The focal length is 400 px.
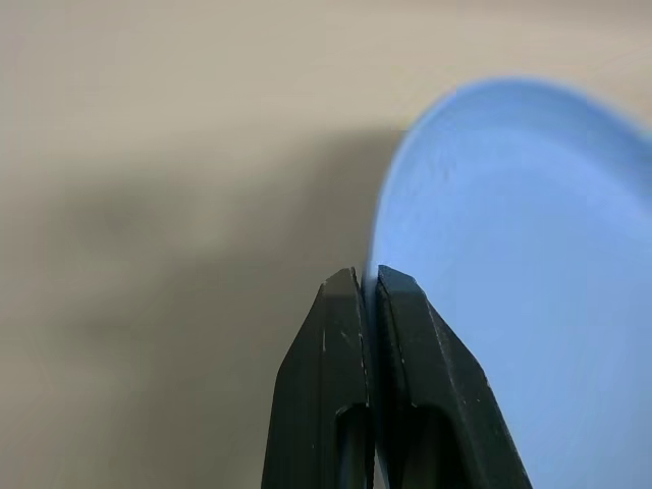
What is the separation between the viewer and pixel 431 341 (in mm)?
69

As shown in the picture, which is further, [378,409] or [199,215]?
[199,215]

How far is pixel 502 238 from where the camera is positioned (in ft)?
0.448

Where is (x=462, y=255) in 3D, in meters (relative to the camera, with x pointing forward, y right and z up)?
(0.128, 0.043, -0.003)

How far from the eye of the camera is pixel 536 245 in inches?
5.64

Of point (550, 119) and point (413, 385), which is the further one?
point (550, 119)

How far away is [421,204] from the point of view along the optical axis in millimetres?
126

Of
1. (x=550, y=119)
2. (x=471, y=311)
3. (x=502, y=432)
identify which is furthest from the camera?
(x=550, y=119)

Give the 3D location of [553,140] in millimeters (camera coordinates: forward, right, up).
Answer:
(165, 94, 44)

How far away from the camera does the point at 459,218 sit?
0.133m

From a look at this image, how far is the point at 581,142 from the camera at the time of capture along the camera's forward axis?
0.546 ft

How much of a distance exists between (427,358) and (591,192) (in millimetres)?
148

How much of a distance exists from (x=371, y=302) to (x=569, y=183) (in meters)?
0.126

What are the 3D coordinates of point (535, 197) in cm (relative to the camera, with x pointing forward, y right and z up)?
(15.2, 7.9, 1.9)

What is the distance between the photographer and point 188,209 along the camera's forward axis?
0.525 feet

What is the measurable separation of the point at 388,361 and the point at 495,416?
1.8 cm

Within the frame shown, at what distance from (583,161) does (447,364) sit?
0.487 ft

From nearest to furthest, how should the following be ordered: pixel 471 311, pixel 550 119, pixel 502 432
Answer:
pixel 502 432 → pixel 471 311 → pixel 550 119

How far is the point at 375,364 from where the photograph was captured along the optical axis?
0.077 m

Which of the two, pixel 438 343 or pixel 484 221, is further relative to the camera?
pixel 484 221

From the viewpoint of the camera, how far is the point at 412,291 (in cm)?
8.0

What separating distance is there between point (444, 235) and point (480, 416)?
7.5cm

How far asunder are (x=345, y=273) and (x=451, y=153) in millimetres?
74
